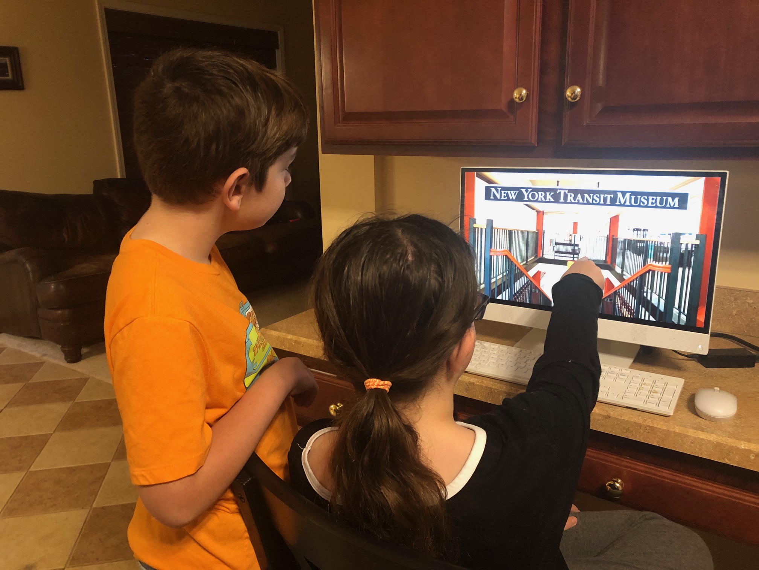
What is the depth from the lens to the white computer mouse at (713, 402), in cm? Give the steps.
Edge pixels: (694, 404), (737, 404)
Physical span parallel to the image plane ≈ 7.3 cm
Apparent span = 737 − 694 = 43 px
Focal length ≈ 570 px
Depth = focal length × physical span / apparent span = 570 × 7.3 / 43 = 96.8 cm
